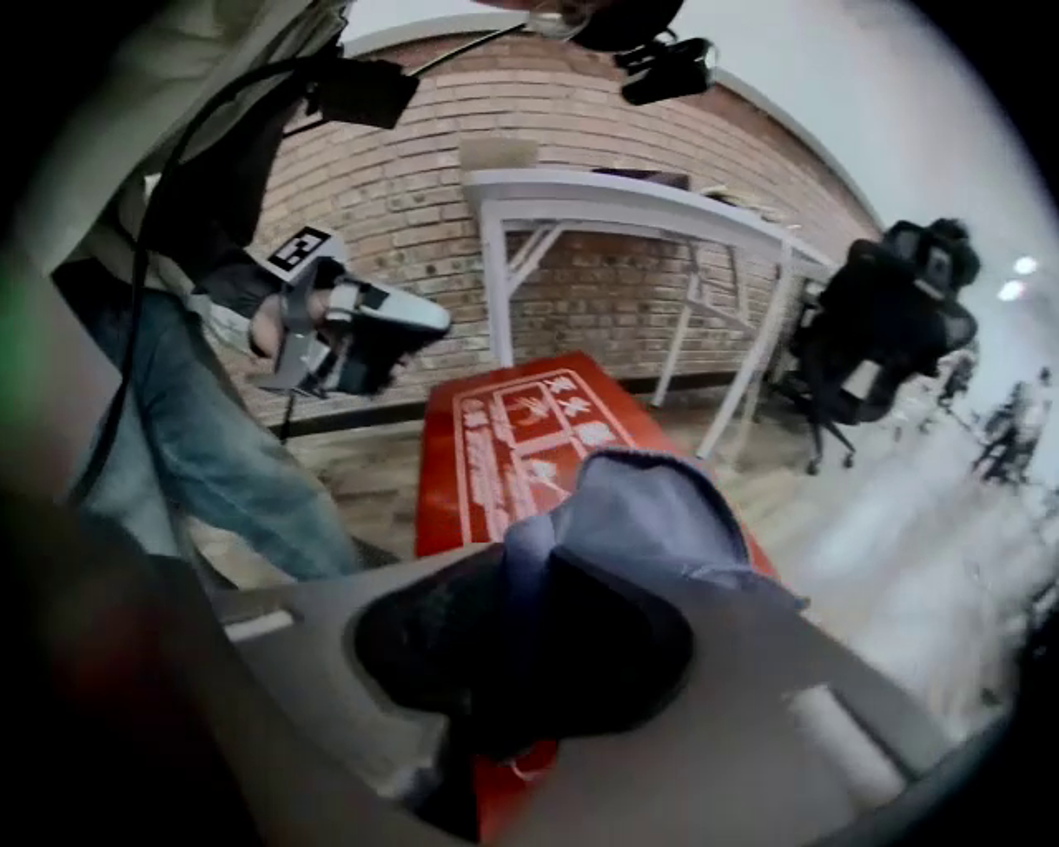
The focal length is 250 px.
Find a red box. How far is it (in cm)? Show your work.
Pixel: (497, 430)
Opposite edges: (419, 474), (649, 416)
Apparent span = √((649 - 419)² + (474 - 416)²) = 237 px
Real span ≈ 18.8 cm
Depth = focal length × real span / apparent span = 250 × 18.8 / 237 = 19.8 cm
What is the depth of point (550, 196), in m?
0.279
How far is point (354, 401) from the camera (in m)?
0.989
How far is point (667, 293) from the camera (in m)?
0.916
